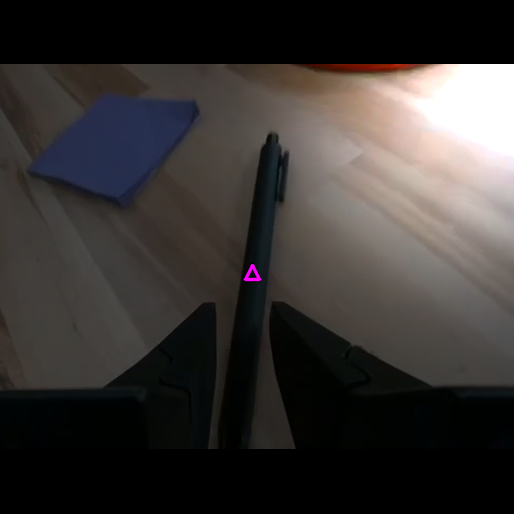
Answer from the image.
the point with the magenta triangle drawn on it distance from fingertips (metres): 0.022
